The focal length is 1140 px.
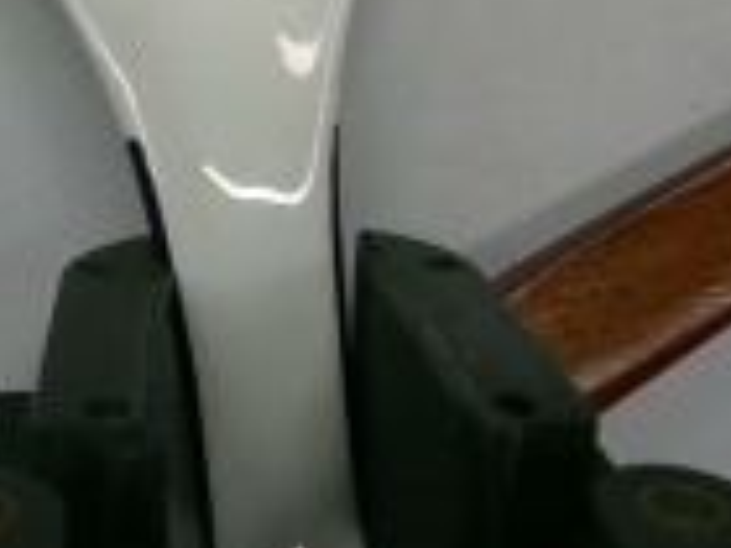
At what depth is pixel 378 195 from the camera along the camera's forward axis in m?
0.114

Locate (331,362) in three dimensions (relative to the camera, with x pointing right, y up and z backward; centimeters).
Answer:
(-0.3, -0.7, -9.0)

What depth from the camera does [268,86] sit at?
0.088 metres

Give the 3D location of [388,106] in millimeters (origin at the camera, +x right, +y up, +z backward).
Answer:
(2, 17, -114)

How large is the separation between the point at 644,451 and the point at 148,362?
0.061m

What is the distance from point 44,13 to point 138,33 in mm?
26

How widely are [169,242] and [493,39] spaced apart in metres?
0.046

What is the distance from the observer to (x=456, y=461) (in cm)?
7.5

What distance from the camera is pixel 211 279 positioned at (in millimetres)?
87

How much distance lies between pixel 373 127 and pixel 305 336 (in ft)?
0.104

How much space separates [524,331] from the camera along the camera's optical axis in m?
0.082

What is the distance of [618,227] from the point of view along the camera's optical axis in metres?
0.115

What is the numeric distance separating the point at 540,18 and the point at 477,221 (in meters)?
0.022

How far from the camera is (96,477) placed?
0.225 ft

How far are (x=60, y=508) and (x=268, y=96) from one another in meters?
0.037

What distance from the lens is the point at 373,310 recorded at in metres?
0.088

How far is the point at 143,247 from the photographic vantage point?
96 millimetres

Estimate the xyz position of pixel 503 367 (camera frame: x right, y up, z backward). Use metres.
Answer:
(0.009, -0.006, -0.078)
